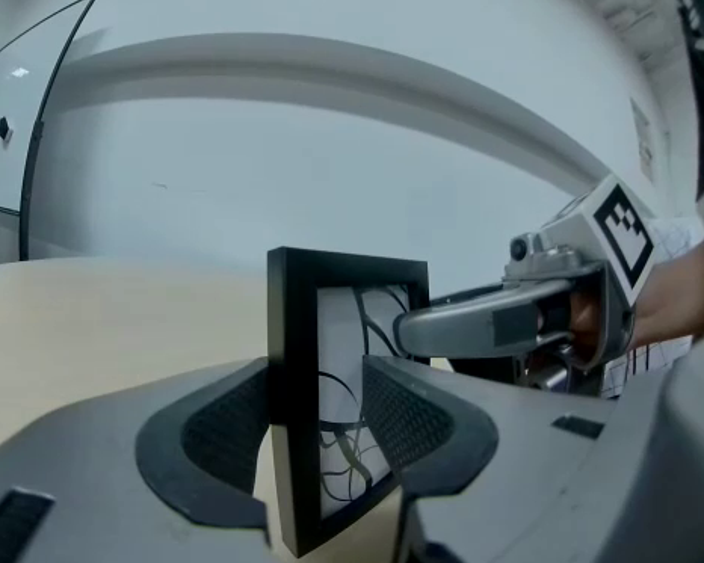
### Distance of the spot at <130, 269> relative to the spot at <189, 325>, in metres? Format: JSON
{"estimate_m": 0.314}

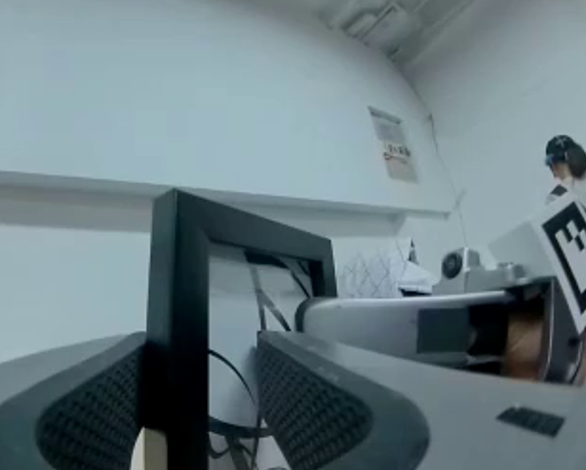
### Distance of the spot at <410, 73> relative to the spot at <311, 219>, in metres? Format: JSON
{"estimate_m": 1.868}

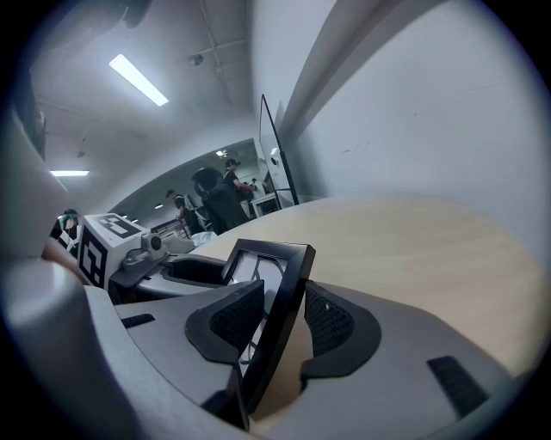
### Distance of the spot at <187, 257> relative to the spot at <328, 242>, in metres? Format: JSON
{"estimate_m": 0.272}

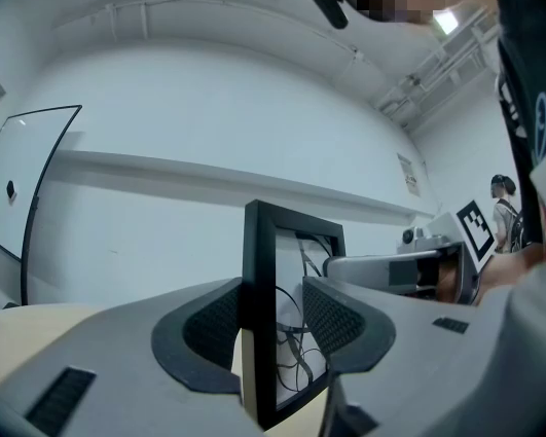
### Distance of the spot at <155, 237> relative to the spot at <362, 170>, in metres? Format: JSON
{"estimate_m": 1.476}

